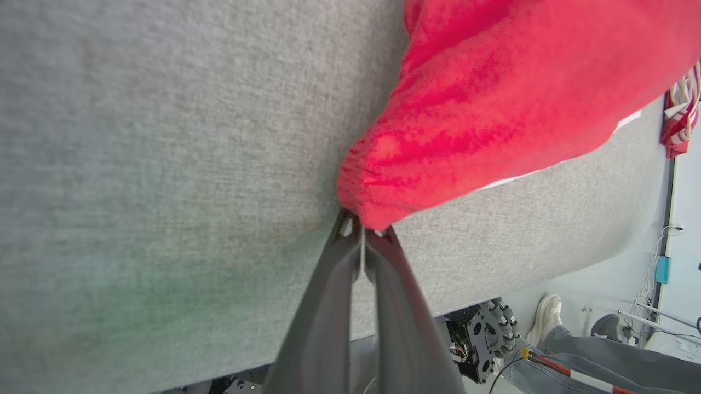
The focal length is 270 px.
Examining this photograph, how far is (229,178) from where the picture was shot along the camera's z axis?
71mm

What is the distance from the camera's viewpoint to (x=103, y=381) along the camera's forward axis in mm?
69

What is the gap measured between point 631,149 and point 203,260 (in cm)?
38.5

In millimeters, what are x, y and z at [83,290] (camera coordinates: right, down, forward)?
(-65, 25, 61)

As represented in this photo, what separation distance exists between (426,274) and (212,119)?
0.367 ft

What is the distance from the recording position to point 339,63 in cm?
8.0

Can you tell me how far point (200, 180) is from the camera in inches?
2.65

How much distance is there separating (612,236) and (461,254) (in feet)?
0.987

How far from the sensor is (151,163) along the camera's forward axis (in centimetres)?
6.1

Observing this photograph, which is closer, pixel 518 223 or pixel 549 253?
pixel 518 223

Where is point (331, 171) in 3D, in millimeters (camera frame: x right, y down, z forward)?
(-6, -6, 86)

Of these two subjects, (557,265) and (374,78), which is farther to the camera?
(557,265)

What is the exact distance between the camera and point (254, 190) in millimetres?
75

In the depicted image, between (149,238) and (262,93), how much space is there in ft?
0.155

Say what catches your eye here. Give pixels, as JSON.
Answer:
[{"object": "red cloth", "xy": [493, 104]}]

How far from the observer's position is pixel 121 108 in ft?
0.184

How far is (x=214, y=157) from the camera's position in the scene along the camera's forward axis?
68mm

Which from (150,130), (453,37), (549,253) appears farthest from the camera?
(549,253)
